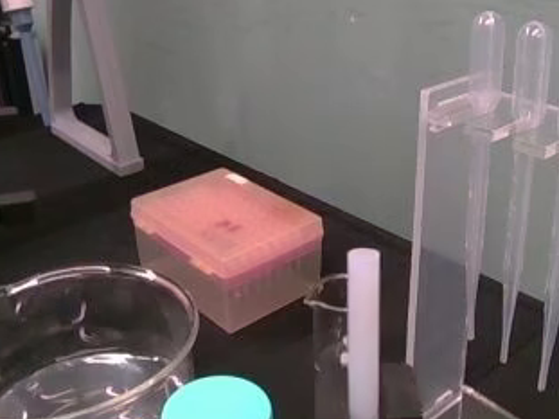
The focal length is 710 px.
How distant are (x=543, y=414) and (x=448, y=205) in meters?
0.144

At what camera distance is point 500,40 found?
0.912 ft

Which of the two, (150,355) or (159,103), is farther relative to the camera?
(159,103)

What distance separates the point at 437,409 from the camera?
38.4 cm

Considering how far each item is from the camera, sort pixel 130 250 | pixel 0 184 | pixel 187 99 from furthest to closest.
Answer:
pixel 187 99 > pixel 0 184 > pixel 130 250

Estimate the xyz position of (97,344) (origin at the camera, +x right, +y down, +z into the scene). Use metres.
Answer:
(-0.079, 0.058, 0.323)

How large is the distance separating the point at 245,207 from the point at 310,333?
0.321ft

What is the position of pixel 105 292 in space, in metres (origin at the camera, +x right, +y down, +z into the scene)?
(-0.075, 0.035, 0.314)

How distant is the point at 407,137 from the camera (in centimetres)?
88.9

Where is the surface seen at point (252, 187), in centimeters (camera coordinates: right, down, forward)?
(-1.9, -1.7, 52.0)

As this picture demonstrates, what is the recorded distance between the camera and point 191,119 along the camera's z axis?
1.295 metres

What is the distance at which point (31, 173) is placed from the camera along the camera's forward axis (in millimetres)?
692

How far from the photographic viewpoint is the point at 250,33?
3.509 ft

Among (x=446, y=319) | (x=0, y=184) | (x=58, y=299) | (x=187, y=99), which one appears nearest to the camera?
(x=58, y=299)

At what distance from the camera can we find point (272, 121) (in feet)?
3.621

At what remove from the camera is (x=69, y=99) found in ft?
2.568

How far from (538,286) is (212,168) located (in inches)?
13.42

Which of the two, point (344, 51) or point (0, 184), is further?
point (344, 51)

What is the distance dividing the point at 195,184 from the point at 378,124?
0.443 metres

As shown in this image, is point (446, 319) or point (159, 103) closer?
point (446, 319)

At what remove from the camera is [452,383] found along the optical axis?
386mm

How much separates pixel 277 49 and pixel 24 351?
0.787m

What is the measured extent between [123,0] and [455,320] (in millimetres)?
1160
